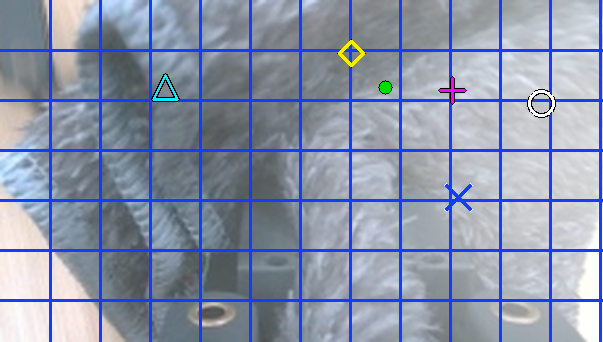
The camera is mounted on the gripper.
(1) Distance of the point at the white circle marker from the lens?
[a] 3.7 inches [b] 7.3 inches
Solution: [a] 3.7 inches
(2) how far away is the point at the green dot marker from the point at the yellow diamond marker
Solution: 0.4 inches
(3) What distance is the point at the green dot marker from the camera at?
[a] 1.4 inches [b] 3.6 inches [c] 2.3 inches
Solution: [b] 3.6 inches
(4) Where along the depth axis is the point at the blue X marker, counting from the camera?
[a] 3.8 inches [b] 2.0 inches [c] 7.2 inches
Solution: [a] 3.8 inches
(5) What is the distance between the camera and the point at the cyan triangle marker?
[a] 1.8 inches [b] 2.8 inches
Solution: [b] 2.8 inches
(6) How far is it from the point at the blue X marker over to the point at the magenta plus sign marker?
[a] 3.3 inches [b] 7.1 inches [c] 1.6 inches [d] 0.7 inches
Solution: [d] 0.7 inches
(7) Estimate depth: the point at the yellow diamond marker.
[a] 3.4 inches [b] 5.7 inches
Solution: [a] 3.4 inches
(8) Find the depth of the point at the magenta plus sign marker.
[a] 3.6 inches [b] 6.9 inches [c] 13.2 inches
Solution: [a] 3.6 inches
